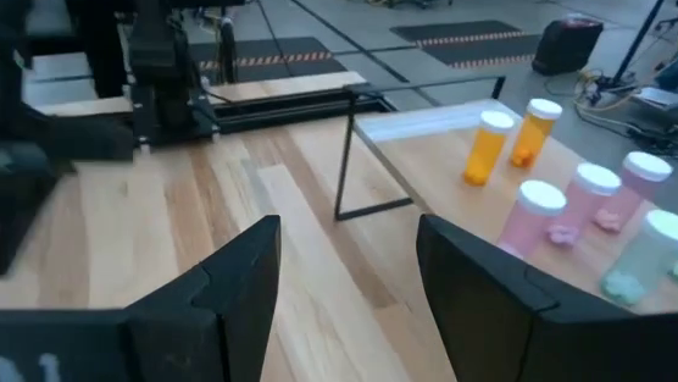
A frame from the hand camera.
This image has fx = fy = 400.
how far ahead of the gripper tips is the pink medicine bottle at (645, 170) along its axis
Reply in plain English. The forward offset of the pink medicine bottle at (645, 170) from the gripper's fingertips along the gripper's pointing direction is 0.160 metres.
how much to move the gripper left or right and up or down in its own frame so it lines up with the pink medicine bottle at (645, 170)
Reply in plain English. In the gripper's own frame, pointing the fingers straight at the pink medicine bottle at (645, 170) calls for a shift of 0.221 metres to the right and 0.045 metres down.
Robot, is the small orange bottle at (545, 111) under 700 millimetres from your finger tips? Yes
